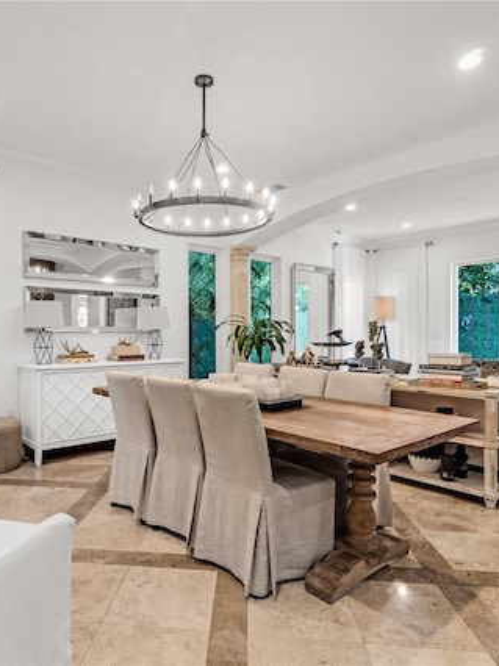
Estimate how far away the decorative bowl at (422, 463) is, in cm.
345.1
